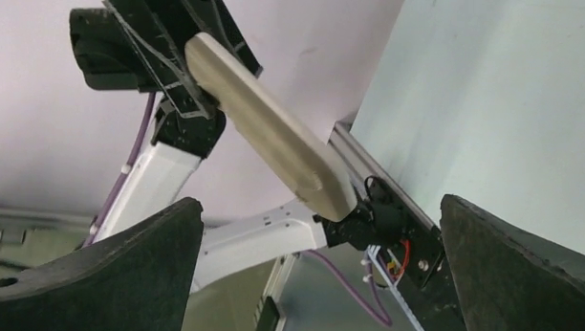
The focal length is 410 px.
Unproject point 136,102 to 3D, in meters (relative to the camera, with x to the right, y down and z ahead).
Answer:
(-0.273, -0.110, 0.739)

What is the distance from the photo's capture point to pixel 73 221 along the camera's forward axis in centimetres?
81.9

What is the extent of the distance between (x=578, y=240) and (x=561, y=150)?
3.65 inches

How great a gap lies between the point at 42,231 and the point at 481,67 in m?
0.800

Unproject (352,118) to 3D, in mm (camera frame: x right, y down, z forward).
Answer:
(129, -102, 874)

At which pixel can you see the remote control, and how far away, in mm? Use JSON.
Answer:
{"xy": [269, 126], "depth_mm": 190}

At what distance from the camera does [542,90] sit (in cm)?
43.7

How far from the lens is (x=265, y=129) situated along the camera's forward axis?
191 mm

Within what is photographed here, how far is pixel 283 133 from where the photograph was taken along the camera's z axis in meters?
0.185

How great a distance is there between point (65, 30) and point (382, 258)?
616mm

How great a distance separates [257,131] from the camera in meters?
0.198

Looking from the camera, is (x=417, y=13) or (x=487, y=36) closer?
(x=487, y=36)

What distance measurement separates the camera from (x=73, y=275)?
79 millimetres

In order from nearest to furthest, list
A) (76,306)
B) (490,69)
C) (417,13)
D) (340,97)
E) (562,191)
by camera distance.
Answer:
1. (76,306)
2. (562,191)
3. (490,69)
4. (417,13)
5. (340,97)

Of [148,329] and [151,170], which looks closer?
[148,329]

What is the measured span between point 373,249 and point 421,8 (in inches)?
16.16

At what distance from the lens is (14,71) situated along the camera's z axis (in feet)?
2.193

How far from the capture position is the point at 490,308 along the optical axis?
4.01 inches
